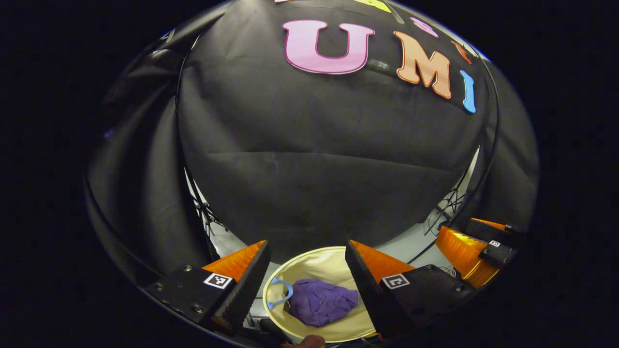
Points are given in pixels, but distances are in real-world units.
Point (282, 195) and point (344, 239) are 0.444 metres apart.
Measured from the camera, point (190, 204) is 0.448 metres away.
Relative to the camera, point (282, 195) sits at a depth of 0.535 metres.
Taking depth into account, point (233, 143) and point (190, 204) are 0.320 metres apart.
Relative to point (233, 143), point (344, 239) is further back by 0.305 metres.
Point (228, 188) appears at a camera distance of 0.483 metres.
